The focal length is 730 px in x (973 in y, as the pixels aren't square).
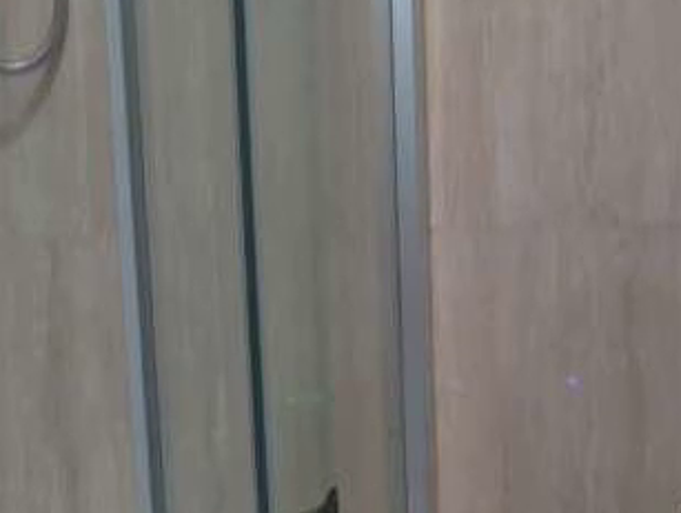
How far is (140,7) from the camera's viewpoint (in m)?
0.361

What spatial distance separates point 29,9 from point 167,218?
2.156 ft

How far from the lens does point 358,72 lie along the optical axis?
0.744 m

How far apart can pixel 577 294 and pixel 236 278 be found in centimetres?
41.1

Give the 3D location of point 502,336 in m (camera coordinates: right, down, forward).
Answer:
(0.169, 0.064, 0.740)

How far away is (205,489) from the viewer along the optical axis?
420 millimetres

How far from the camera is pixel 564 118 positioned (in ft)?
2.387

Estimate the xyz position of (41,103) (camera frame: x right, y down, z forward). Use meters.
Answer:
(-0.356, -0.137, 0.958)

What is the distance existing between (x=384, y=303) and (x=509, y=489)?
196mm

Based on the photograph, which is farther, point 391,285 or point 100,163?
point 100,163

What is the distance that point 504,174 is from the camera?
0.748 m

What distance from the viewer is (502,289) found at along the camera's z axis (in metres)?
0.743

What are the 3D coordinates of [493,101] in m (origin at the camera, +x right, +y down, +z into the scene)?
(0.161, -0.124, 0.754)

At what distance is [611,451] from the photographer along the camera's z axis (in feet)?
2.278

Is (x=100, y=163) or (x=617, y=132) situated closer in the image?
(x=617, y=132)

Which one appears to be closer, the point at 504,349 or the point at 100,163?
the point at 504,349

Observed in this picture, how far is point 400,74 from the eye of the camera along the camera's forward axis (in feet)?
2.508

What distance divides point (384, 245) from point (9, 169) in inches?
19.70

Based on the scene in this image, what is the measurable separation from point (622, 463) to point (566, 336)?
113mm

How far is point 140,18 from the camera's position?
1.182ft

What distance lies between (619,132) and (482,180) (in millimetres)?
149
